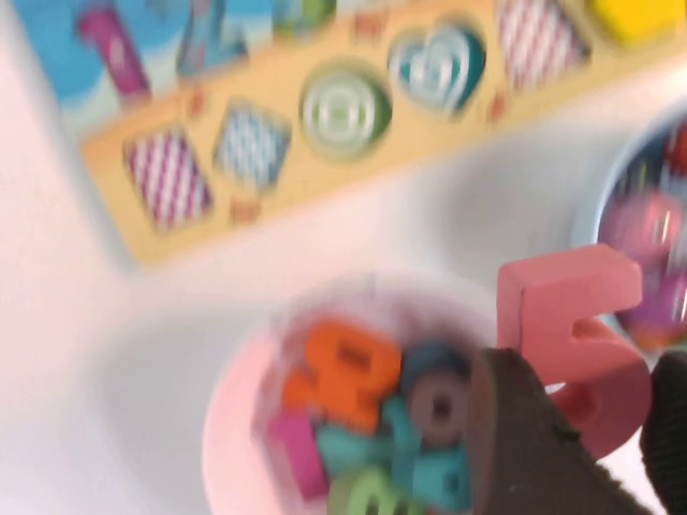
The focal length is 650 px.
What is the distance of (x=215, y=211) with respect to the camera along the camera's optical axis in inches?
9.71

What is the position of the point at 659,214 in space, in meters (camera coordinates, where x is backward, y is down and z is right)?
(-0.230, -0.017, 0.110)

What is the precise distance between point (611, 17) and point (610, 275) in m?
0.17

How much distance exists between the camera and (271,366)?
0.24 m

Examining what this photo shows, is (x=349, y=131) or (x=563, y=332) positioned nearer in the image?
(x=563, y=332)

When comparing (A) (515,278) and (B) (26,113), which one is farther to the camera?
(B) (26,113)

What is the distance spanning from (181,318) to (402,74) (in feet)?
0.41

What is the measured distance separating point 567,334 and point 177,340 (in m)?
0.17

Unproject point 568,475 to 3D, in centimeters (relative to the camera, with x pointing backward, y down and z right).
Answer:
(-7.1, 2.3, 2.4)

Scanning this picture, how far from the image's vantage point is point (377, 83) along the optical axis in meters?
0.25

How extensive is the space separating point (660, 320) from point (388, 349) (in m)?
0.10

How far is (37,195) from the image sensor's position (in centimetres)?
24.7

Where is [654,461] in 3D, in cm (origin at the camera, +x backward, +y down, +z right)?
(-11.5, 3.5, 5.4)

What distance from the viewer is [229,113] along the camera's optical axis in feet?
0.80

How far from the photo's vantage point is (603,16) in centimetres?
24.5

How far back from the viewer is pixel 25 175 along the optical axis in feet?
0.81

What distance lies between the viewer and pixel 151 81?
0.24m

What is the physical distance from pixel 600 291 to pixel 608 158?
0.515 feet

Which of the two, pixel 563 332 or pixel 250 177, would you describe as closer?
pixel 563 332

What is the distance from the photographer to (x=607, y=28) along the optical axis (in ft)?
0.81

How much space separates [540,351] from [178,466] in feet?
0.59
